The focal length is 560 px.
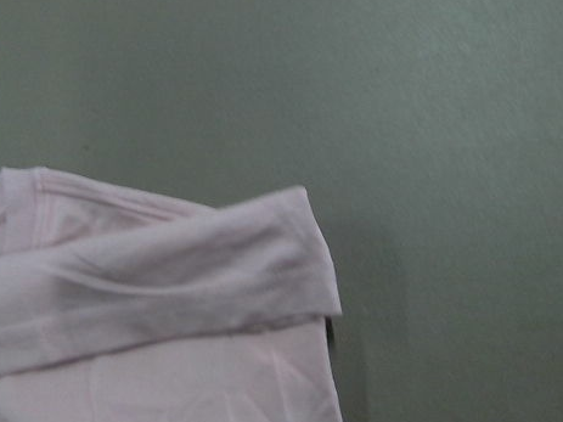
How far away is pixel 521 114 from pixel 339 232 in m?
0.095

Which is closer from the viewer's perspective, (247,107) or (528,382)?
(528,382)

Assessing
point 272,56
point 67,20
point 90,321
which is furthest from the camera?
point 67,20

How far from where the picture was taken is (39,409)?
0.256 metres

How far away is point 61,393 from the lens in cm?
25.6

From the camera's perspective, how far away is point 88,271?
0.880 ft

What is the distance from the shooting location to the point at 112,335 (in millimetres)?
257

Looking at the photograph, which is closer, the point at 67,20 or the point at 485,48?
the point at 485,48

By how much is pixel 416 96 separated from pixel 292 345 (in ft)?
0.416

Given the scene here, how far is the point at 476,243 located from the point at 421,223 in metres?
0.024

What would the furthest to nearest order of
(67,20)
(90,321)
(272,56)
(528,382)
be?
(67,20)
(272,56)
(90,321)
(528,382)

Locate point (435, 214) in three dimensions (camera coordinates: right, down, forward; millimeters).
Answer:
(67, 2, 248)

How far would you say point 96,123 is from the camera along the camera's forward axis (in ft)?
0.953

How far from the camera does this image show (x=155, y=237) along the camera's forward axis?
0.869 ft

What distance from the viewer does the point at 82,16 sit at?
310 millimetres

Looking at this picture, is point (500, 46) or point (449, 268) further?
point (500, 46)

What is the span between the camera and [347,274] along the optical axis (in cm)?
24.8

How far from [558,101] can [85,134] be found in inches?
8.92

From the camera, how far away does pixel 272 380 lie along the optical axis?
0.769ft

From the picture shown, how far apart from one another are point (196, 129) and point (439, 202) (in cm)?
12.1

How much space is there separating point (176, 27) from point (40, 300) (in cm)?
15.7

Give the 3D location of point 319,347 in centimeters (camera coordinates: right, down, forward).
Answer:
(1.6, 5.7, 23.5)

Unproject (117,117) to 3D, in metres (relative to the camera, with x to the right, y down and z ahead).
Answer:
(-0.085, -0.049, 0.289)
